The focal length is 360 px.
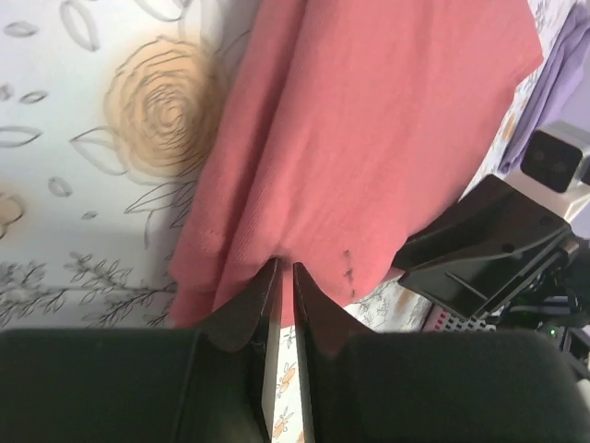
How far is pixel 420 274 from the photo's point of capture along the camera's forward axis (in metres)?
0.244

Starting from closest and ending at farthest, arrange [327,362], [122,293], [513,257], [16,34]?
[327,362] < [16,34] < [122,293] < [513,257]

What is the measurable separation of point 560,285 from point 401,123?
244mm

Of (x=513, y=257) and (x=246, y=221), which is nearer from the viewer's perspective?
(x=246, y=221)

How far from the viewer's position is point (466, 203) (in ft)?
0.920

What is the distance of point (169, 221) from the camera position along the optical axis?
117 mm

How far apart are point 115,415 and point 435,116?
23.4 cm

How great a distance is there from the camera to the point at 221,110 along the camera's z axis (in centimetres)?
11.5

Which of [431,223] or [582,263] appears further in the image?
[582,263]

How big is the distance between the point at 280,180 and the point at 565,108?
765 mm

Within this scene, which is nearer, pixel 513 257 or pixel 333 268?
pixel 333 268

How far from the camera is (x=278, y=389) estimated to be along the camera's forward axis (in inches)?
9.46

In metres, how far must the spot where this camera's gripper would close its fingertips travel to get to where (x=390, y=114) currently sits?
0.089

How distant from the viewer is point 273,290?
4.63 inches

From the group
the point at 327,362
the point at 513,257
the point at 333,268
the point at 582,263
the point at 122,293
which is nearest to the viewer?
the point at 327,362

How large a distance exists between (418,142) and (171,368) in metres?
0.209

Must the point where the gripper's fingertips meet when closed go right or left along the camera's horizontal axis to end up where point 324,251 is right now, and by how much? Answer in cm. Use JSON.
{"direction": "right", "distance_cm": 1.9}

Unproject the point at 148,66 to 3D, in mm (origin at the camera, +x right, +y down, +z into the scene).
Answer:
(-36, -41, 92)

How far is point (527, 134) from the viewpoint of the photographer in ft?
1.655

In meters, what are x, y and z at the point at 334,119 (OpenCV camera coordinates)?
(0.018, -0.041, 0.142)

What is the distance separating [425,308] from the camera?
53.7 centimetres

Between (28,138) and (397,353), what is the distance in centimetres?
8.7

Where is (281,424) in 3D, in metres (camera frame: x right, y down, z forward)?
(-0.005, 0.151, 0.273)

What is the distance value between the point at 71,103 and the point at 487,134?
0.285 metres

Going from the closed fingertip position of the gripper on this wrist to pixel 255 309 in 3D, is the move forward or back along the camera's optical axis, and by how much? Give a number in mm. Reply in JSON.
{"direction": "back", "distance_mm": 57}

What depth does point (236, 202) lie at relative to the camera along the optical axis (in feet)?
0.406

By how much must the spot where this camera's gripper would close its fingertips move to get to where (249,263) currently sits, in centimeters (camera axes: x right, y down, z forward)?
(-1.2, -0.4, -1.9)
